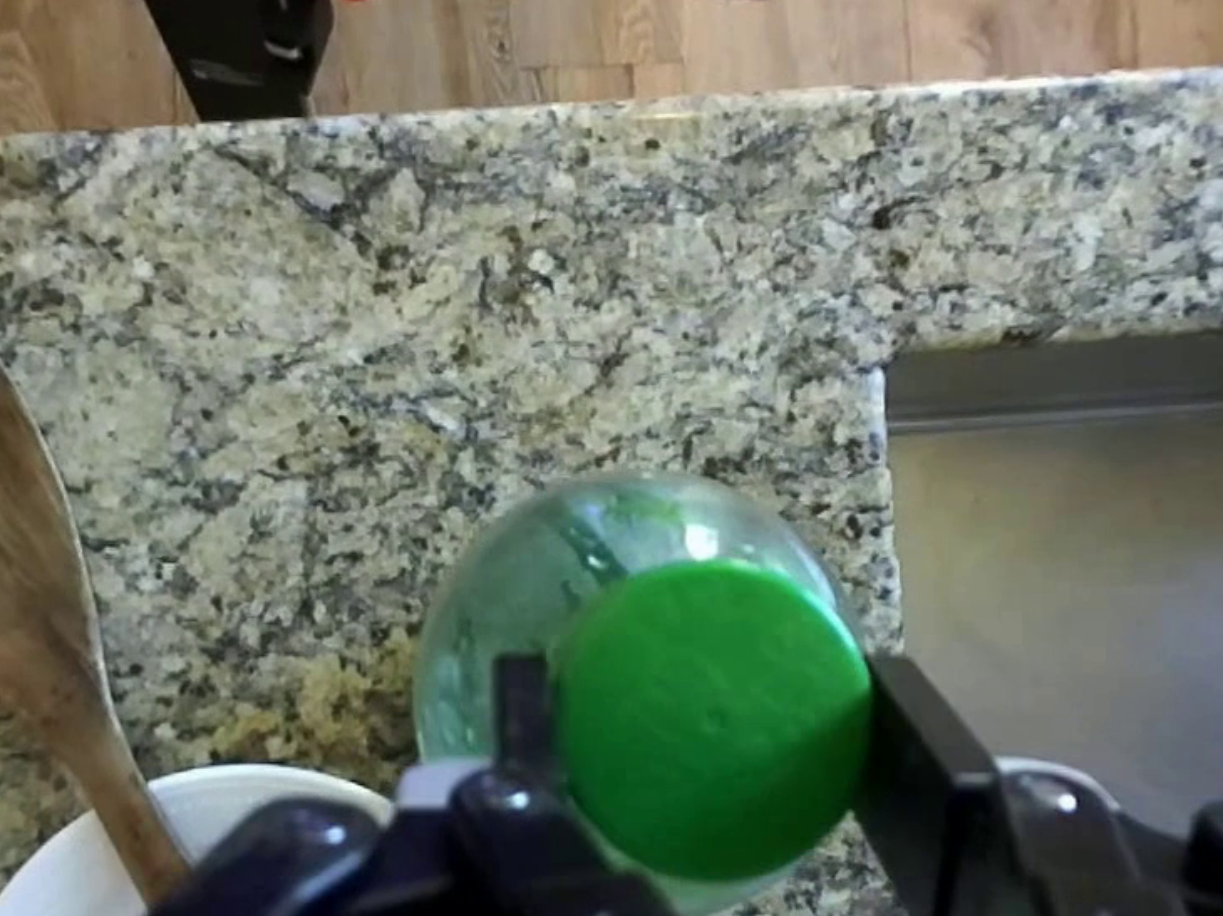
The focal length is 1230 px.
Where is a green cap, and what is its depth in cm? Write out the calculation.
Pixel: (707, 655)
Opposite edges: (712, 561), (712, 879)
Span in the image = 879 - 561 = 318 px
True span ~ 4.1 cm
Distance = focal length * true span / span in the image = 1230 * 4.1 / 318 = 15.9 cm
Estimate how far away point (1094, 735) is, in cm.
58.5
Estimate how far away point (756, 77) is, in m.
1.287
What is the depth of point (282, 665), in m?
0.405
